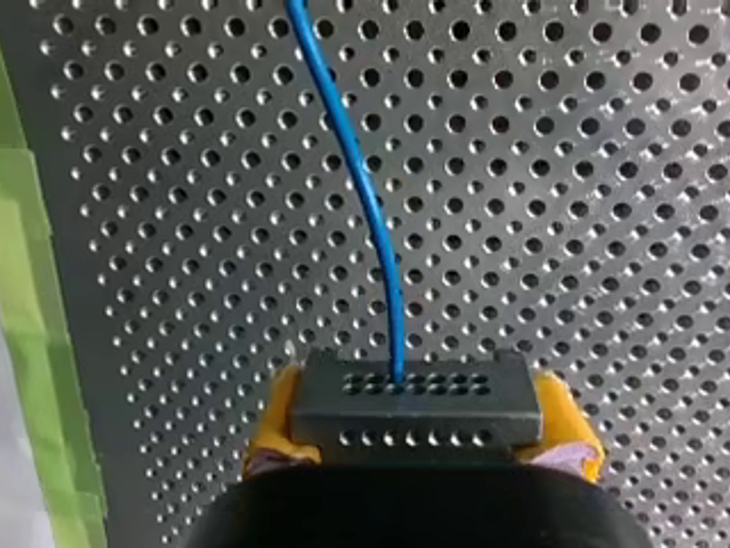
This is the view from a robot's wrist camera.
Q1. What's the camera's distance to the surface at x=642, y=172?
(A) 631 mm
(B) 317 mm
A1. (B) 317 mm

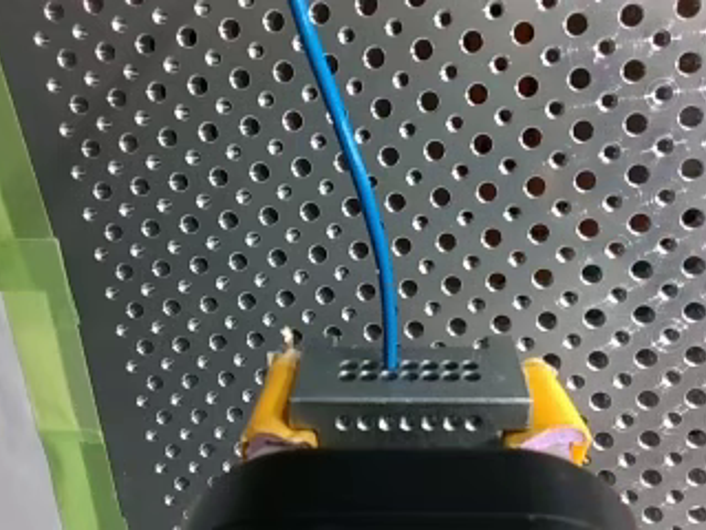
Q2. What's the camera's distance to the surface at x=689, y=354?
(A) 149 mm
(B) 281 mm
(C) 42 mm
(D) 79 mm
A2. (B) 281 mm

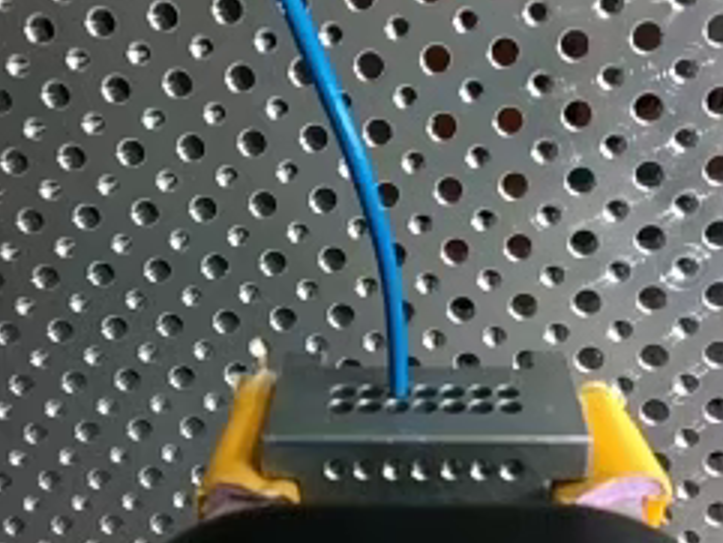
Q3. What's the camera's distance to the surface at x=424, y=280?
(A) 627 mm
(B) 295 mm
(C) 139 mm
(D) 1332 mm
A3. (B) 295 mm

